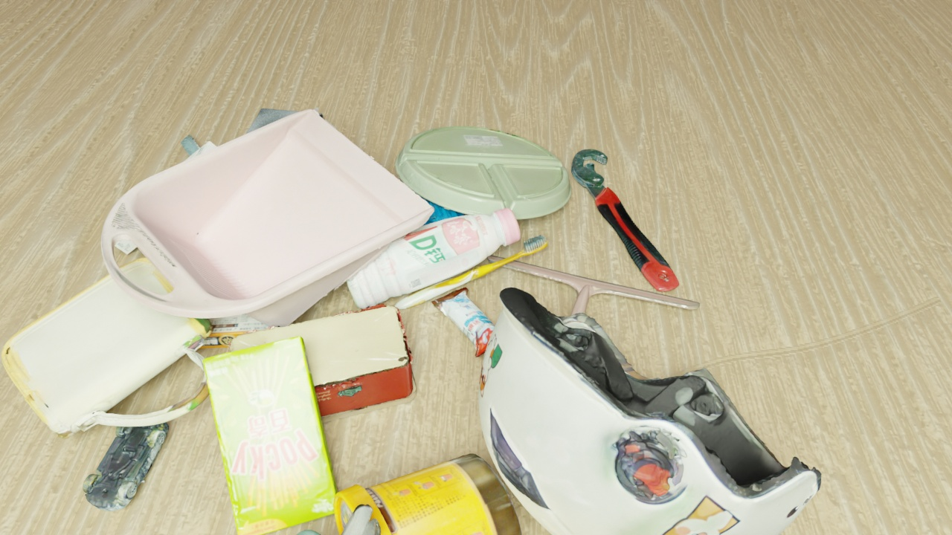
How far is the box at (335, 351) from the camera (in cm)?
66.2
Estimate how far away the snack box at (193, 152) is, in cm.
80.7
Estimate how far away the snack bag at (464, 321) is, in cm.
73.2
